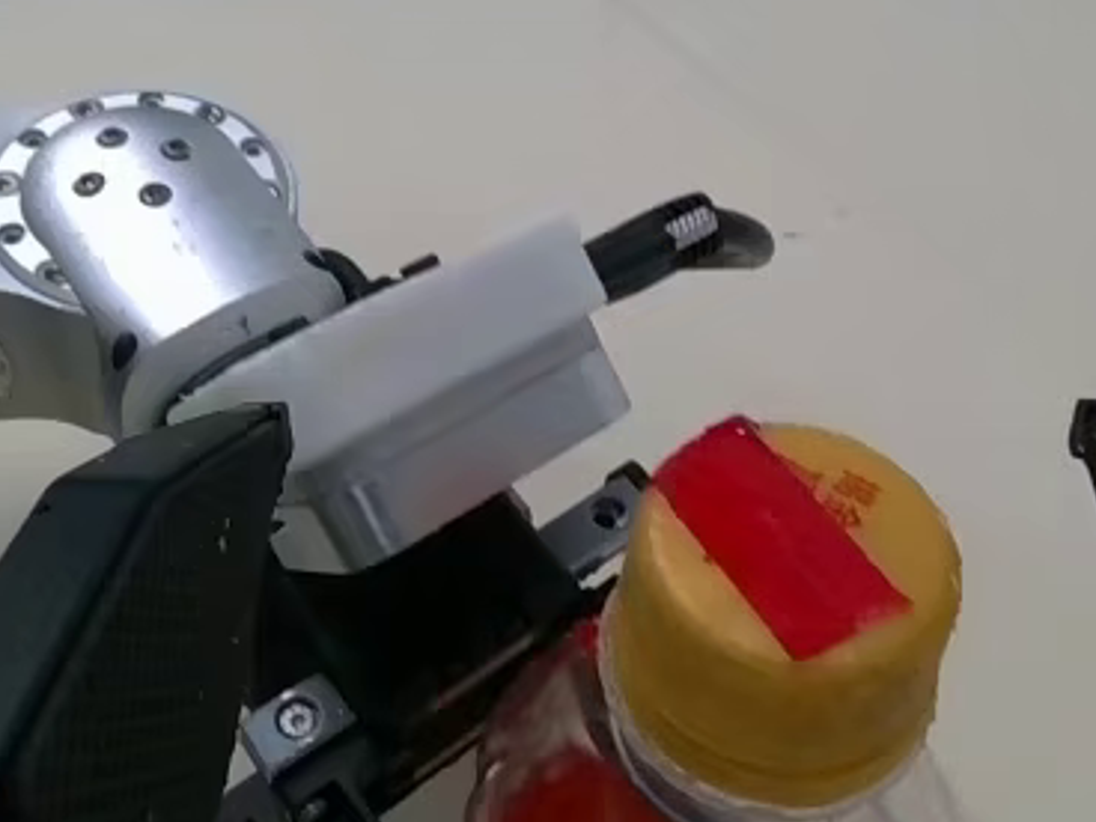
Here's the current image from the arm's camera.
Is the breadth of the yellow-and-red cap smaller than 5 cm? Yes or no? yes
